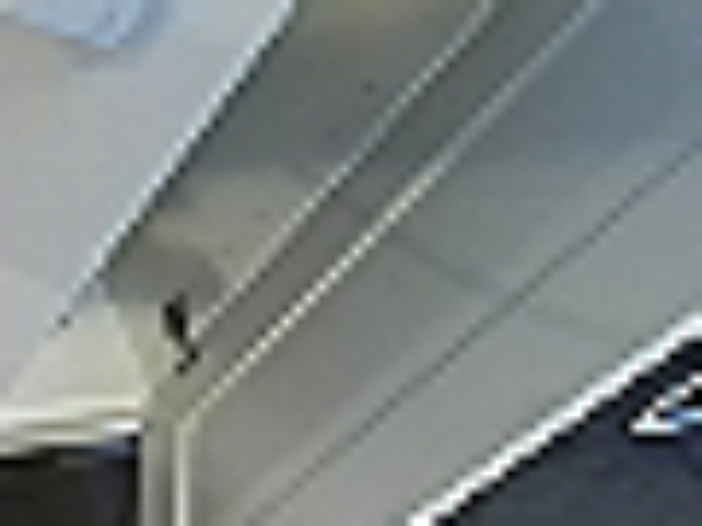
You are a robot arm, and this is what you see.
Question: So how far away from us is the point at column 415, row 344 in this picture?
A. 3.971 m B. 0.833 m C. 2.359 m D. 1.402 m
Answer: B. 0.833 m

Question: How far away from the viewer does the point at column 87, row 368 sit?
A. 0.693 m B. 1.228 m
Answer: B. 1.228 m

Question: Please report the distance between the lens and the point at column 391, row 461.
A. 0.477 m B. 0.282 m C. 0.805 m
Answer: C. 0.805 m

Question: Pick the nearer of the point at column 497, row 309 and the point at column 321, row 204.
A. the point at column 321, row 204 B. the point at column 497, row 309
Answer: B. the point at column 497, row 309

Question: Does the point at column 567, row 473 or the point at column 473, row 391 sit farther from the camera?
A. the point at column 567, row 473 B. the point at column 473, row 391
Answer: A. the point at column 567, row 473

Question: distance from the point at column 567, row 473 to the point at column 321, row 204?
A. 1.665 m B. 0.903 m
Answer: B. 0.903 m

